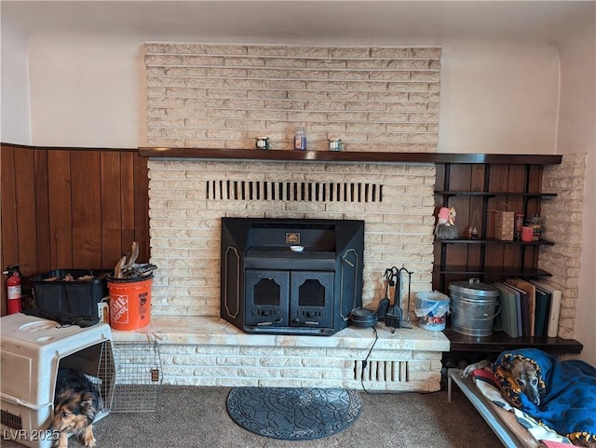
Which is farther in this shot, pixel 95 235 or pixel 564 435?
pixel 95 235

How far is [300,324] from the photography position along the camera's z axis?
9.05 feet

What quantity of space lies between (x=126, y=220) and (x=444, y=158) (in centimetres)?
238

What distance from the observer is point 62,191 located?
313 cm

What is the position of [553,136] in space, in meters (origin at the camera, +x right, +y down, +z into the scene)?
(1.88, -0.64, 3.02)

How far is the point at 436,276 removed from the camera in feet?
10.3

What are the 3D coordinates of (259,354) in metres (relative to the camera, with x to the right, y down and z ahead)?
(-0.26, 0.89, 2.80)

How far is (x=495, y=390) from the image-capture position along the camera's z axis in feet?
7.74

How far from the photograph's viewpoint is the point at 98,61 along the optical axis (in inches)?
119

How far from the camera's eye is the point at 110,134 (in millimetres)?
3092

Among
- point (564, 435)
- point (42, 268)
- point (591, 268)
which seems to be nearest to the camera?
point (564, 435)

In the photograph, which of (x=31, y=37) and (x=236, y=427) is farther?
(x=31, y=37)

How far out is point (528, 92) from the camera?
3002 mm

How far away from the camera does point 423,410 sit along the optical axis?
2559mm

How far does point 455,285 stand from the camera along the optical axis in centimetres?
291

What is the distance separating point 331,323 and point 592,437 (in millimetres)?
1461

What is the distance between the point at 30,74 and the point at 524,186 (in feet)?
12.4

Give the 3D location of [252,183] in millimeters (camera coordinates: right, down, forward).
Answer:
(-330, -292, 2996)

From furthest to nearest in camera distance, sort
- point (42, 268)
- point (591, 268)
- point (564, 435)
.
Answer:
point (42, 268) > point (591, 268) > point (564, 435)

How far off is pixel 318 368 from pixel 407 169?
1535mm

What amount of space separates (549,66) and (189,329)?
3.17m

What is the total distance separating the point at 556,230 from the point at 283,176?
77.6 inches

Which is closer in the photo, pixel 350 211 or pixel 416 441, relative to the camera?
pixel 416 441
